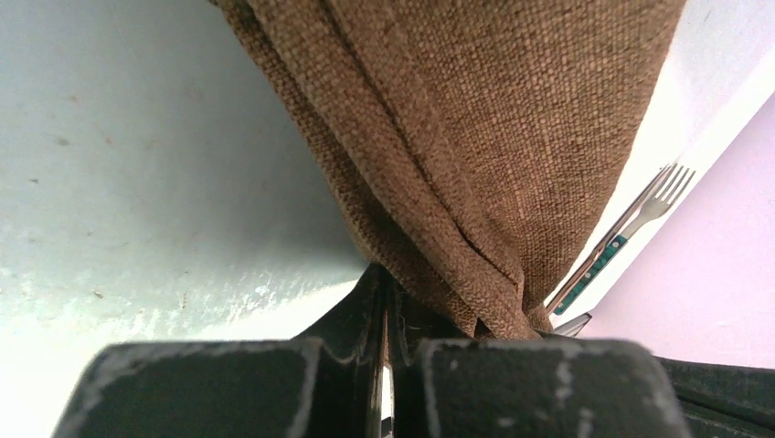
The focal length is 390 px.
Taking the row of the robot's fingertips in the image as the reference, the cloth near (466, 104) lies above it.
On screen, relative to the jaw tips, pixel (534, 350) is lower.
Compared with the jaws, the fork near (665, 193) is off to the right.
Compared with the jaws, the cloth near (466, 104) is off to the right.
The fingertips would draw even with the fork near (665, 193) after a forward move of 220 millimeters.
